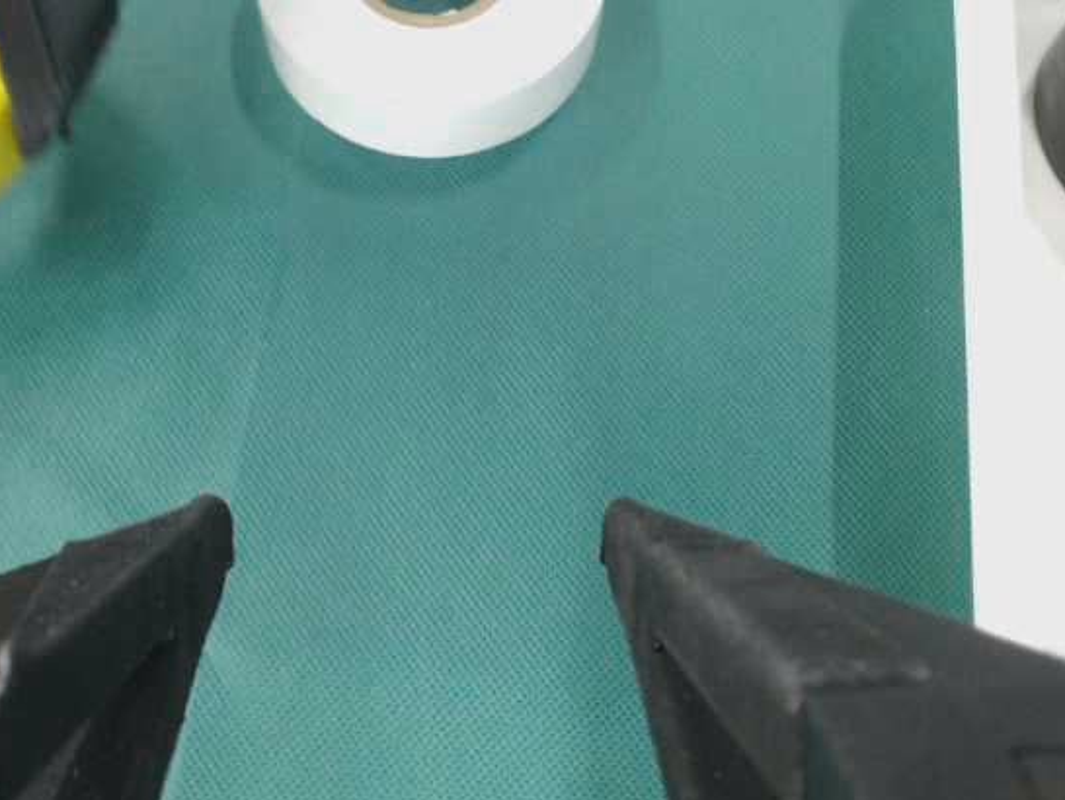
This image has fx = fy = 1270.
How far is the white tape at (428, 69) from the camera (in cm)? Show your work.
Real span ≈ 6.5 cm
Edge pixels: (281, 79), (580, 79)
Apparent span = 580 − 281 = 299 px
Distance from the camera = focal length × real span ÷ apparent span = 1270 × 6.5 ÷ 299 = 27.6 cm
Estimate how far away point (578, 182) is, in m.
0.27
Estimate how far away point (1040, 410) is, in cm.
25.5
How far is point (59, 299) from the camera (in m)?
0.27
